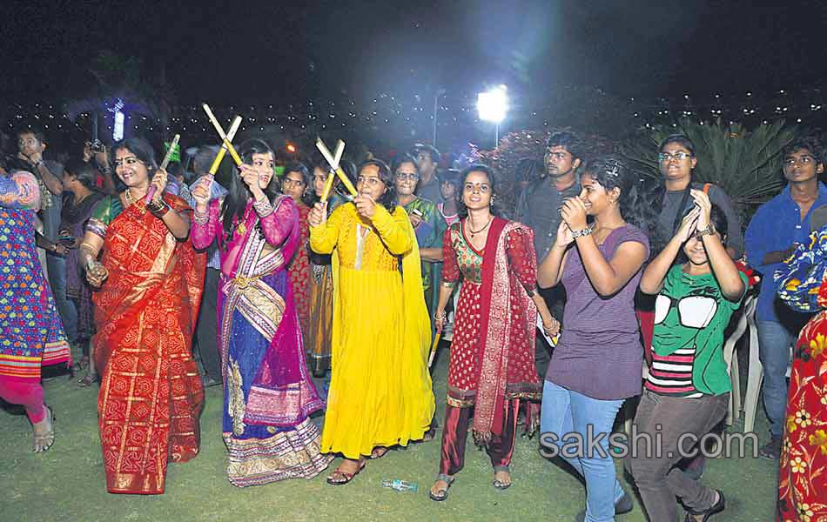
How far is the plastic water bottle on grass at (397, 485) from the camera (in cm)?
355.5
